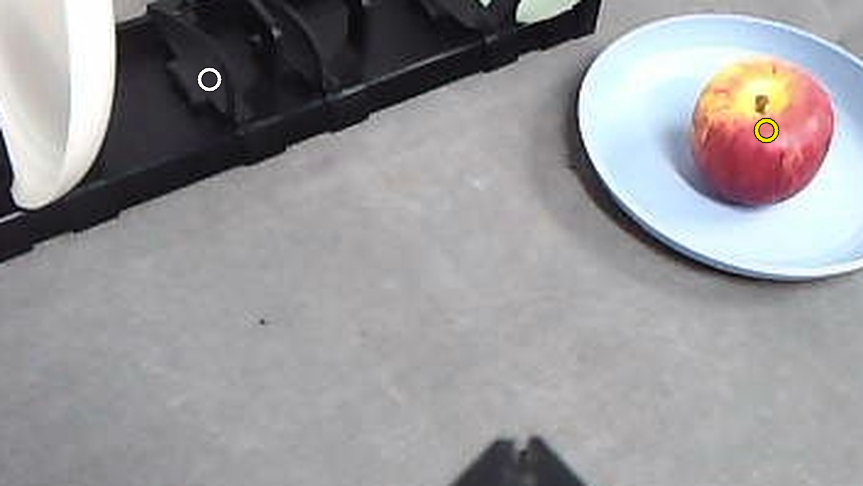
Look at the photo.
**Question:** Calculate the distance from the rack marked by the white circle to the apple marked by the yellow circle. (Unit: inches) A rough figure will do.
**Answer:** 12

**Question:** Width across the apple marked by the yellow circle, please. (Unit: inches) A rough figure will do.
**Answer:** 3

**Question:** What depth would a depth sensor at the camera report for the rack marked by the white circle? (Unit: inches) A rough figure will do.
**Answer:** 23

